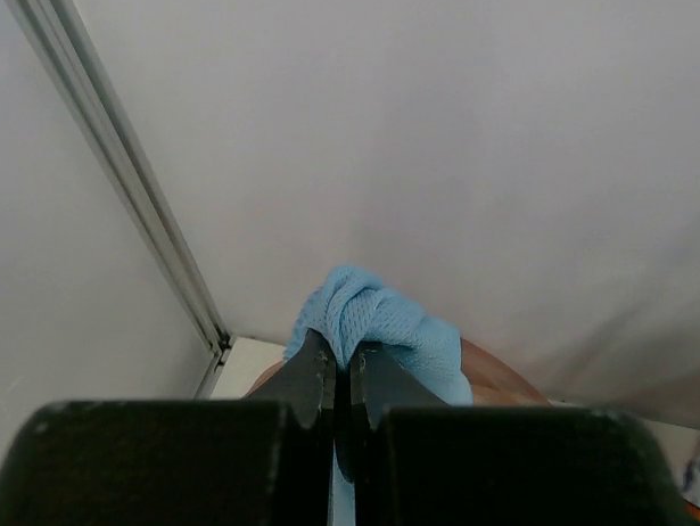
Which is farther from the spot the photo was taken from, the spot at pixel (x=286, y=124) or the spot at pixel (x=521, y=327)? The spot at pixel (x=521, y=327).
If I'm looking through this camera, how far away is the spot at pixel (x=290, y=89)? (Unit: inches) ~13.9 in.
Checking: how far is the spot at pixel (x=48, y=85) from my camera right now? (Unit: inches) ~14.4 in.
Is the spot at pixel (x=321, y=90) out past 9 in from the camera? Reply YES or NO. YES.
